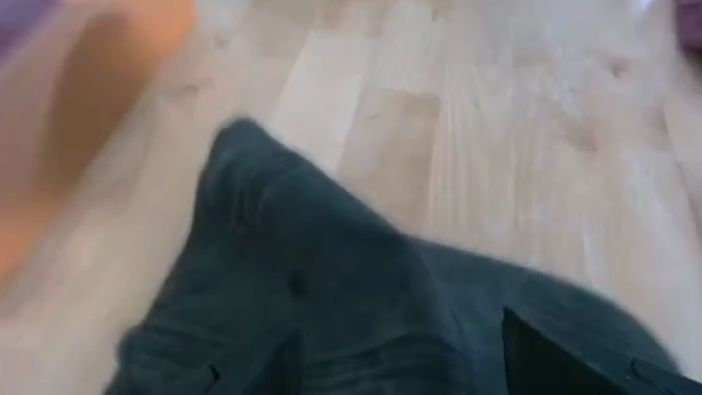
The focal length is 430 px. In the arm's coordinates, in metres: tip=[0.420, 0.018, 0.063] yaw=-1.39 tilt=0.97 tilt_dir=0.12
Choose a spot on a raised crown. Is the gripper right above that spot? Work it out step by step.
Raised crown: at (370, 306)
Where the gripper would land: (376, 383)
Gap right in the image ~ -0.002 m
Gap up in the image ~ 0.029 m
Image right, in the arm's axes = (cos(yaw), sin(yaw)) = (cos(-1.39), sin(-1.39)) = (0.180, -0.984)
Image up, in the arm's axes = (-sin(yaw), cos(yaw)) = (0.984, 0.180)
Move = gap right * image right + gap up * image up = -0.002 * (0.180, -0.984) + 0.029 * (0.984, 0.180) = (0.028, 0.007) m
Target = tip + move = (0.420, 0.018) + (0.028, 0.007) = (0.448, 0.025) m
Distance to move = sqrt(0.028**2 + 0.007**2) = 0.029 m
Lined up (within 0.02 m)? 0.029 >= 0.02, so no
